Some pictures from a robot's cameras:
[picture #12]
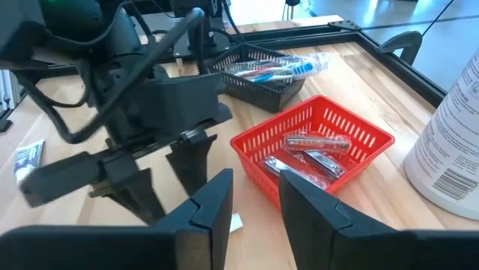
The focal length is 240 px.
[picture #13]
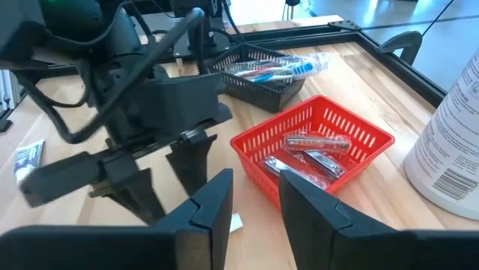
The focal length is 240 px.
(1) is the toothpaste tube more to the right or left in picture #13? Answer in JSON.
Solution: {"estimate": "left"}
